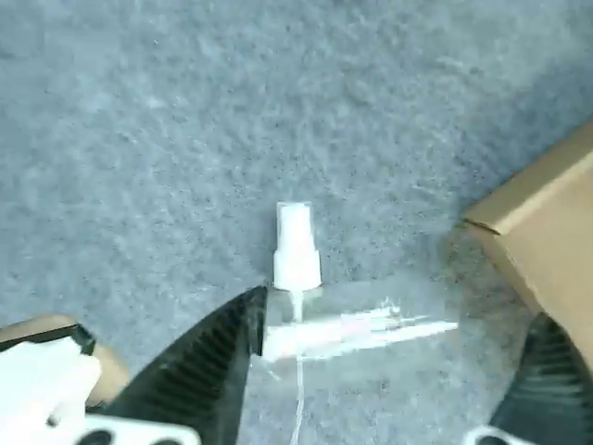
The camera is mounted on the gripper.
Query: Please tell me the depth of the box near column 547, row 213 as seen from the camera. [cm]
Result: 20.0 centimeters
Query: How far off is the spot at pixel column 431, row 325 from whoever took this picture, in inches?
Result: 8.4 inches
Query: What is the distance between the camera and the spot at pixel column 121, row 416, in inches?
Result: 3.0 inches
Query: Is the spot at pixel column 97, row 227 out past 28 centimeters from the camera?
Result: no
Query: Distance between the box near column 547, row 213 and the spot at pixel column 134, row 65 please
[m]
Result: 0.211 meters
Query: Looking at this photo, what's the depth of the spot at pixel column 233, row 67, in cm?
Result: 20.0 centimeters
